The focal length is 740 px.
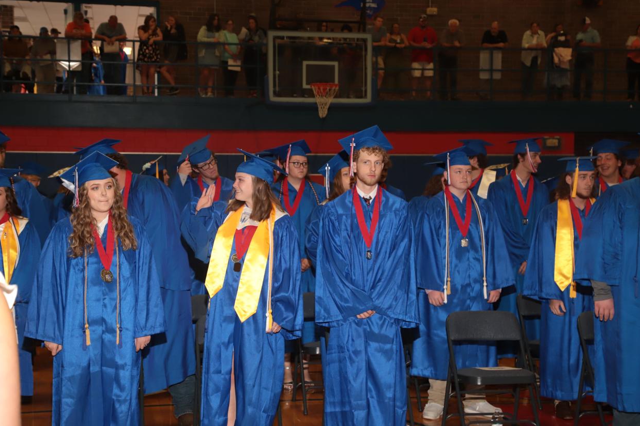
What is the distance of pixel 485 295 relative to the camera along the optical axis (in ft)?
18.7

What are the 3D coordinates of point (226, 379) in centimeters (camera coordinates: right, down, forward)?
(-57, 103, 453)

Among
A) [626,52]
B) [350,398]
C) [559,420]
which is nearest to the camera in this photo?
[350,398]

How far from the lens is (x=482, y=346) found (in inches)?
223

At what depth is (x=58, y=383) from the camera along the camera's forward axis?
14.3ft

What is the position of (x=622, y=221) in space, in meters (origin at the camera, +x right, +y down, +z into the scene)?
(1.89, 0.05, 4.60)

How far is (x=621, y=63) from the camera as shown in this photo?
51.3ft

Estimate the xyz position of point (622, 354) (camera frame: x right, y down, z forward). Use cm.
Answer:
(185, 87, 452)

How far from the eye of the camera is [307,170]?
7668 mm

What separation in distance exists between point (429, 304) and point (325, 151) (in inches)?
283

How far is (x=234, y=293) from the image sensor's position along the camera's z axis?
15.1 feet

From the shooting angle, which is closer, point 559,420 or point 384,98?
point 559,420

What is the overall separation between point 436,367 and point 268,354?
1677 mm

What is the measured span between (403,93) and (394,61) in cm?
63

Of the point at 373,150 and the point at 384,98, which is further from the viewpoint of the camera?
the point at 384,98

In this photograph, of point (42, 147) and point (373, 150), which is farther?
point (42, 147)

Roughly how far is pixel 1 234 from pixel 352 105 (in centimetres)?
757

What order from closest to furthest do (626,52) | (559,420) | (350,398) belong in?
1. (350,398)
2. (559,420)
3. (626,52)

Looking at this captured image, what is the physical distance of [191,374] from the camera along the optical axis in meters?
5.63

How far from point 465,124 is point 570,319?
752 centimetres

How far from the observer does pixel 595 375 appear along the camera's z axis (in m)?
4.72

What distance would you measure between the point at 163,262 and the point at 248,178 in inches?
50.4

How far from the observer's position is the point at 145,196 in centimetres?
560
